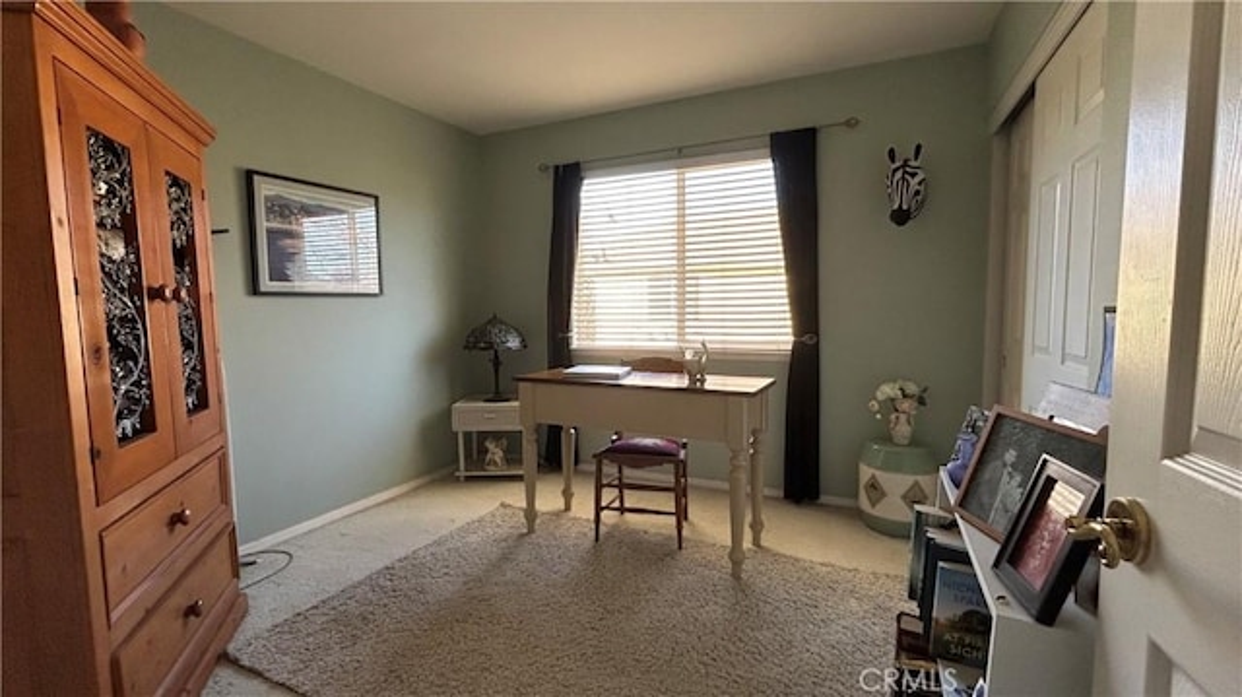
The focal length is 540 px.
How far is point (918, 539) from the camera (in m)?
1.53
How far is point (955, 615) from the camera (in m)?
1.20
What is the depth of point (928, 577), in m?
1.30
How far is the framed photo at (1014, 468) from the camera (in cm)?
112.4
